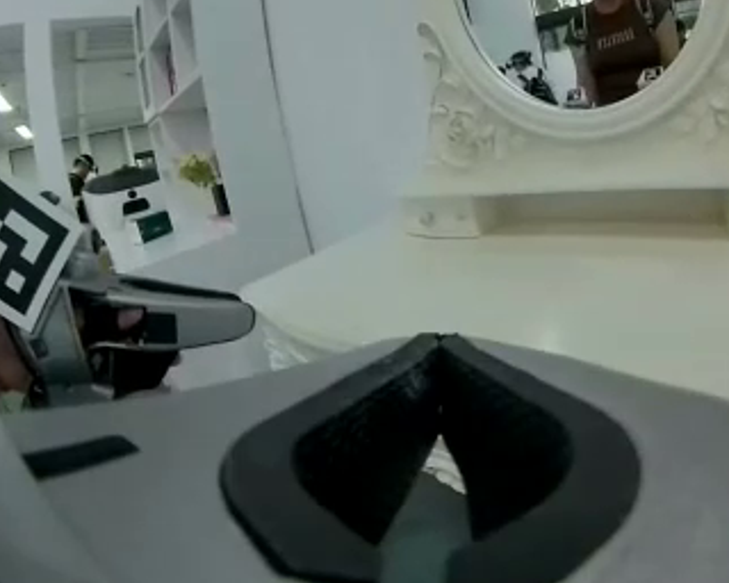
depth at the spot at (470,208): 54 centimeters
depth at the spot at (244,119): 103 centimeters
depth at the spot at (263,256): 118 centimeters
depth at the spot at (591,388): 8 centimeters
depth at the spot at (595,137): 42 centimeters
